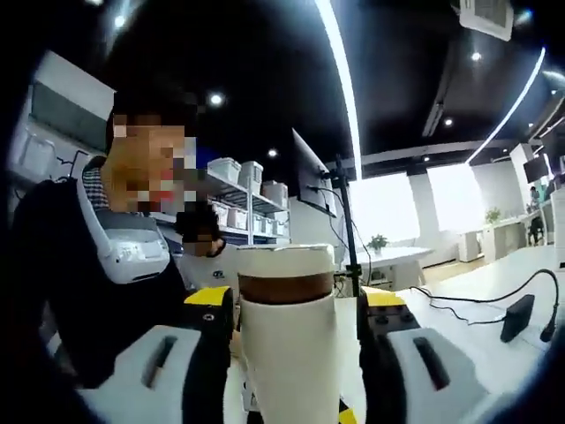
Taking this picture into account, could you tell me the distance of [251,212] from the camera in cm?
238.3

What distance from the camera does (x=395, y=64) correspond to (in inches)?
63.37

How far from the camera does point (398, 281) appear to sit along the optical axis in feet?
7.336

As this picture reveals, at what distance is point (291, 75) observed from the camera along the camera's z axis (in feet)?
6.384

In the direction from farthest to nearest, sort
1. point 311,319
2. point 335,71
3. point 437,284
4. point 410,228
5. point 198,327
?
point 410,228 → point 335,71 → point 437,284 → point 311,319 → point 198,327

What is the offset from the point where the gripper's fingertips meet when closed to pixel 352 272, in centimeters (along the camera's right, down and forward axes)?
(26.2, 25.6, 66.2)

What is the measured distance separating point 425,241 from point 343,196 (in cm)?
414.2

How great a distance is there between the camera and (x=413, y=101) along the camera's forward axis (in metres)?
2.229

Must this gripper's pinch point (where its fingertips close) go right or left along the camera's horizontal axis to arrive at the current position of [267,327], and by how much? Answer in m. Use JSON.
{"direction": "left", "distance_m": 0.025}

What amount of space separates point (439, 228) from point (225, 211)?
15.499 ft

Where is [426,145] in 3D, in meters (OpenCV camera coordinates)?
(3.064, -1.373, 3.312)

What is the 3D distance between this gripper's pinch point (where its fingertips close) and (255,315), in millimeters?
51

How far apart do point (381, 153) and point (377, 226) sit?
5.748ft

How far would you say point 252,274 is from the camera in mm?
92

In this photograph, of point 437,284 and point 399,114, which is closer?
point 437,284

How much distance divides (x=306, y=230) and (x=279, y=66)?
3.869m

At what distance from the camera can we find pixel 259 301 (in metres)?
0.089

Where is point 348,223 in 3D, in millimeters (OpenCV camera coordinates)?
(265, 91, 872)

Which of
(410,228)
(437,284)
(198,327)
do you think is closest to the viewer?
(198,327)

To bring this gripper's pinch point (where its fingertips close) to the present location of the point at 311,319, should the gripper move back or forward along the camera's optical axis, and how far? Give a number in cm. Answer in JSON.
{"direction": "back", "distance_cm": 4.3}

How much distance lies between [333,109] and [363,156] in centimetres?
173.6

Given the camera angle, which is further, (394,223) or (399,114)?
(394,223)

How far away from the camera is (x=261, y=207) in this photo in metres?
3.208

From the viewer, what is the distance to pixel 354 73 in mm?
1905

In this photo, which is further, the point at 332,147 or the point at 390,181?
the point at 390,181

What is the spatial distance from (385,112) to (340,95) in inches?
37.83

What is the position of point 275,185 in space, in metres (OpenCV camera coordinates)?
(-0.342, -0.375, 3.631)
